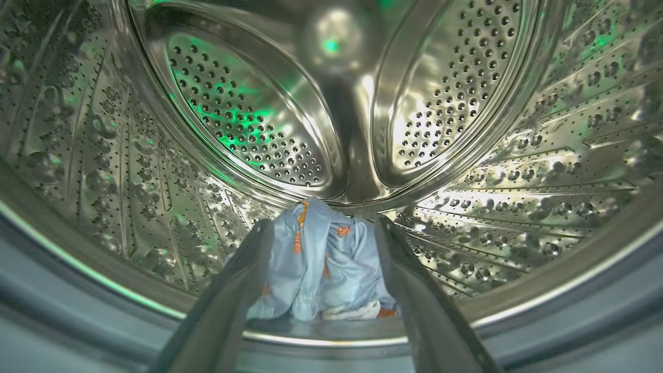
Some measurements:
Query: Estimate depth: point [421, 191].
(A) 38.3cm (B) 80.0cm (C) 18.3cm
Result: A
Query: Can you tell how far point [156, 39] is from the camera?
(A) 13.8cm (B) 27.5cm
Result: B
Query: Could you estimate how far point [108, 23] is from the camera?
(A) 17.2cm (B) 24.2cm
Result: B
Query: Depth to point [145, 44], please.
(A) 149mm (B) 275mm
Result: B
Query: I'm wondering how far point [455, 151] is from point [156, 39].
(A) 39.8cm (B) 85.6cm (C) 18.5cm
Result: A
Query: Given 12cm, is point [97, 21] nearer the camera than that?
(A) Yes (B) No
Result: B
